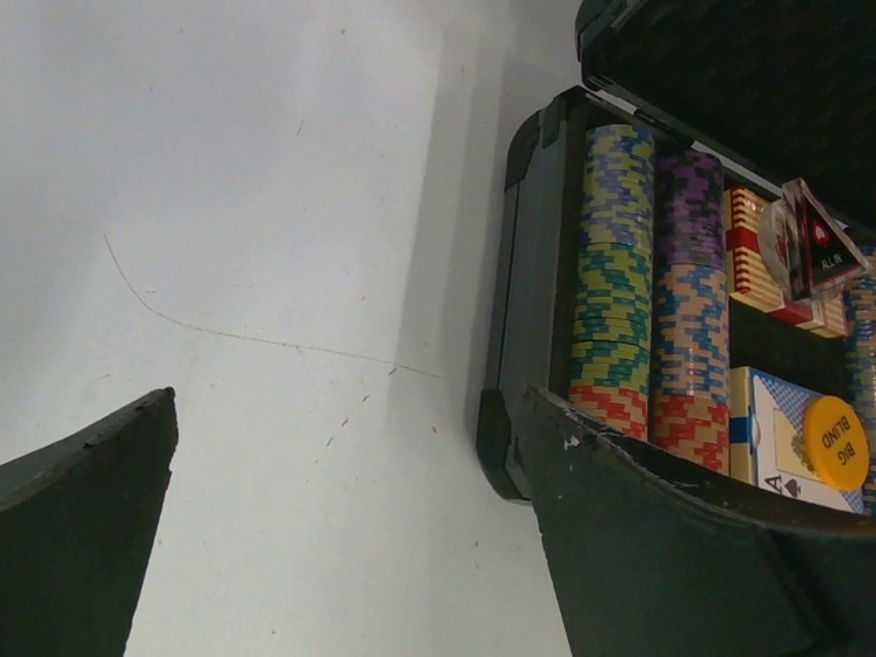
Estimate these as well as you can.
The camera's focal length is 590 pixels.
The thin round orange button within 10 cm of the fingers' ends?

Nope.

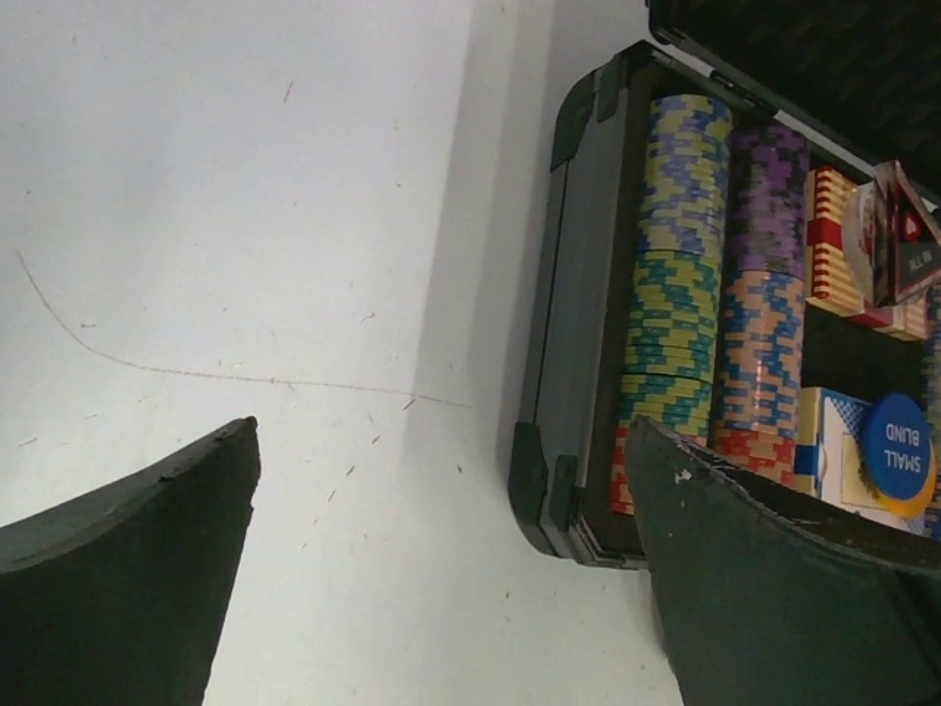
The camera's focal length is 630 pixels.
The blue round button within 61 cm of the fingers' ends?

Yep.

